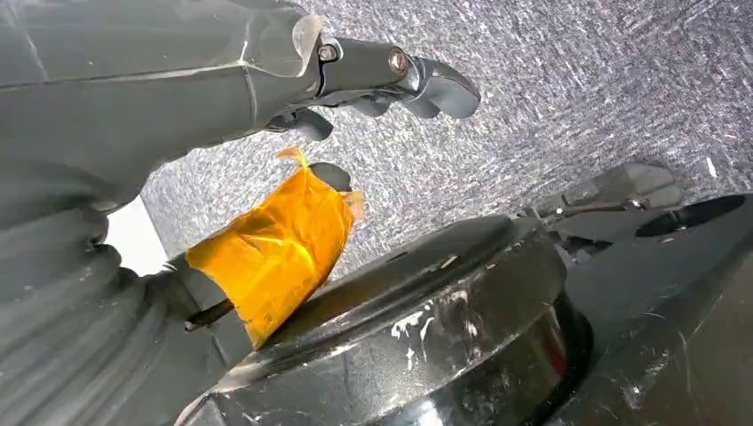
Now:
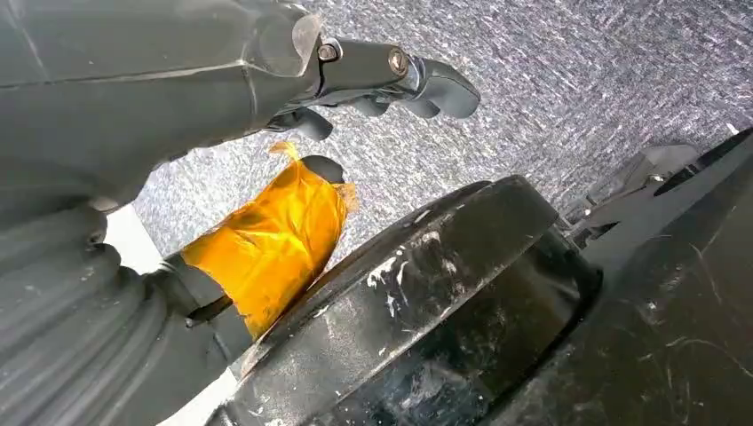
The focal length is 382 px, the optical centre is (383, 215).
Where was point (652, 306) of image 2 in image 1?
[635, 391]
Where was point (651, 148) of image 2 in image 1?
[633, 164]
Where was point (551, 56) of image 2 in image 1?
[569, 46]
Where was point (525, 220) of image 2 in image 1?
[543, 284]
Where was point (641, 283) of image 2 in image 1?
[630, 364]
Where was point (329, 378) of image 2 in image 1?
[335, 411]
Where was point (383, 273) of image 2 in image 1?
[408, 326]
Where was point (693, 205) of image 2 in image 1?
[686, 285]
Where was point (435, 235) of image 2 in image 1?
[463, 295]
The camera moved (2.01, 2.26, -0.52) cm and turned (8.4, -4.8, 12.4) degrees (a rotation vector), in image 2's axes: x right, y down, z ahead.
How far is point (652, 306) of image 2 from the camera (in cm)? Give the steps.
In image 1: (635, 391)
Lens distortion: small
Corrected for the turn = (635, 391) rotated by (-8.4, 4.8, -12.4) degrees = (750, 406)
Disparity in y = 406 - 306 = 100 px
Pixels from centre = 406 - 215 = 191 px
Depth = (focal length · move down - pixels from centre · move ahead) / disparity = (382 · 2.26 - 191 · (-0.52)) / 100 = (863.32 - (-99.32)) / 100 = 962.64 / 100 = 9.6 cm
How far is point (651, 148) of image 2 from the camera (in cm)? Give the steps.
In image 1: (633, 164)
Lens distortion: small
Corrected for the turn = (633, 164) rotated by (-8.4, 4.8, -12.4) degrees = (664, 161)
Disparity in x = 664 - 651 = 13 px
Pixels from centre = 664 - 383 = 281 px
Depth = (focal length · move right - pixels from centre · move ahead) / disparity = (382 · 2.01 - 281 · (-0.52)) / 13 = (767.82 - (-146.12)) / 13 = 913.94 / 13 = 70.3 cm
